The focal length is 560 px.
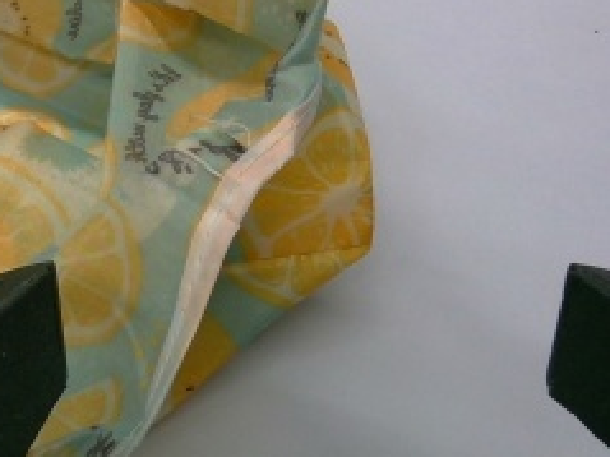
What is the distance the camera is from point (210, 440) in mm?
131

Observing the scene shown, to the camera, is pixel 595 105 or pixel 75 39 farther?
pixel 595 105

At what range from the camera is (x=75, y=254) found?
0.095 m

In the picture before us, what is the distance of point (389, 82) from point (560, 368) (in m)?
0.152

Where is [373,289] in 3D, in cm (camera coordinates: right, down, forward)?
(2.0, 1.8, 16.6)

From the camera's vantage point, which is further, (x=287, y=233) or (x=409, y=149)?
(x=409, y=149)

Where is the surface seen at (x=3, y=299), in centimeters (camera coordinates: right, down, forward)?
(-3.9, 0.9, 6.8)

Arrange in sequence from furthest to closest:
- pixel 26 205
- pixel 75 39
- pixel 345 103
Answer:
1. pixel 75 39
2. pixel 345 103
3. pixel 26 205

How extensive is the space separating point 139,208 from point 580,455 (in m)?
0.127

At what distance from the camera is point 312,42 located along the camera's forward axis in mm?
117

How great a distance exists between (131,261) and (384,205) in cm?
10.5

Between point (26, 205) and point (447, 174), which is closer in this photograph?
point (26, 205)

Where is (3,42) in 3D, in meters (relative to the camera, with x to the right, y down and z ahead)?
(-0.110, -0.068, 0.196)

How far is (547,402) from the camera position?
15.3 cm

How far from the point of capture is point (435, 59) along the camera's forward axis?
0.240m

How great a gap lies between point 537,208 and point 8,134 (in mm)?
166

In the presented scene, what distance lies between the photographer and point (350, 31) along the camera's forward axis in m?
0.244

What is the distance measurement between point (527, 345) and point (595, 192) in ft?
0.244

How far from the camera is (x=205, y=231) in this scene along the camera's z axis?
0.086 metres

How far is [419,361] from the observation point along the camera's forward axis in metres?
0.154

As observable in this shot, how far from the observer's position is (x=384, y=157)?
0.200m

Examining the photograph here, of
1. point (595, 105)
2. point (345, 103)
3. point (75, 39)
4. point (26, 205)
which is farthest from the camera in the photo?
point (595, 105)

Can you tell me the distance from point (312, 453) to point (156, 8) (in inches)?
5.07
